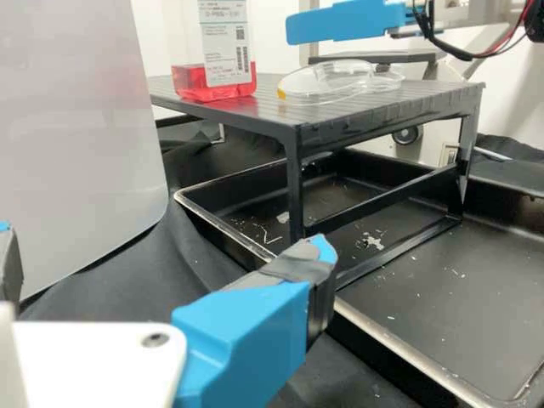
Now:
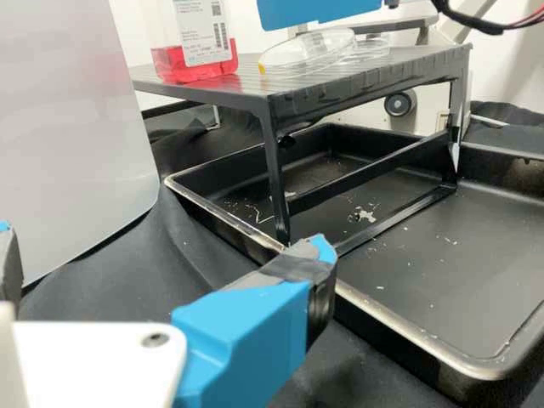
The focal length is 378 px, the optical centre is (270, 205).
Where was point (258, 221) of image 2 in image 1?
[266, 241]
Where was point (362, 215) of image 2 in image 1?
[370, 241]
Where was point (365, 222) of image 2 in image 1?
[374, 249]
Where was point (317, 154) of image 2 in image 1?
[323, 176]
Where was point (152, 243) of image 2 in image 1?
[160, 258]
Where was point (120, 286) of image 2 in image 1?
[127, 302]
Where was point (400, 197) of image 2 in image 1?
[407, 226]
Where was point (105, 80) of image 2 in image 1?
[125, 94]
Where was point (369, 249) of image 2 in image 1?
[378, 277]
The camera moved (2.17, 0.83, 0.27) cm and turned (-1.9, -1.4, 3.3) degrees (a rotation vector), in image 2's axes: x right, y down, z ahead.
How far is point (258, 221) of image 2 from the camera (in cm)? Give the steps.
Same point in image 1: (266, 241)
Lens distortion: small
Corrected for the turn = (266, 241) rotated by (1.9, 1.4, -3.3) degrees = (277, 228)
Disparity in x = 277 - 258 = 19 px
Pixels from centre = 277 - 270 = 7 px
Depth = (focal length * move right - pixels from centre * move ahead) / disparity = (378 * 2.17 - 7 * 0.27) / 19 = (820.26 - 1.89) / 19 = 818.37 / 19 = 43.1 cm
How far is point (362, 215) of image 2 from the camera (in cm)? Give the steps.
Same point in image 1: (370, 241)
Lens distortion: small
Corrected for the turn = (370, 241) rotated by (1.9, 1.4, -3.3) degrees = (381, 222)
Disparity in x = 381 - 362 = 19 px
Pixels from centre = 381 - 270 = 111 px
Depth = (focal length * move right - pixels from centre * move ahead) / disparity = (378 * 2.17 - 111 * 0.27) / 19 = (820.26 - 29.97) / 19 = 790.29 / 19 = 41.6 cm
